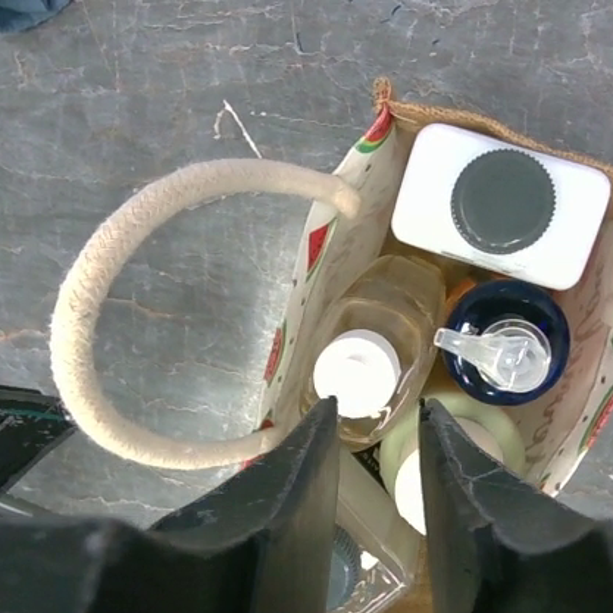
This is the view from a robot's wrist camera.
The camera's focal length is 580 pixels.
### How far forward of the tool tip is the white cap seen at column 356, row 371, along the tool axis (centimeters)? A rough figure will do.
About 4 centimeters

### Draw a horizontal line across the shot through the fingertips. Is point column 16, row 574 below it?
Yep

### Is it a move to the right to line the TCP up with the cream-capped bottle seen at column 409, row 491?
Yep

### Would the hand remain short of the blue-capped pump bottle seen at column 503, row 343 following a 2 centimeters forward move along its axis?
Yep

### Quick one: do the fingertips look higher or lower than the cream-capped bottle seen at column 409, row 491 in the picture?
Higher

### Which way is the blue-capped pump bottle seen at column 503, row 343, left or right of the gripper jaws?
Right

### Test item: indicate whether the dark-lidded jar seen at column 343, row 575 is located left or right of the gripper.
Left

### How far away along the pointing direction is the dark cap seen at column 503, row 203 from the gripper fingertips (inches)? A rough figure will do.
About 3 inches

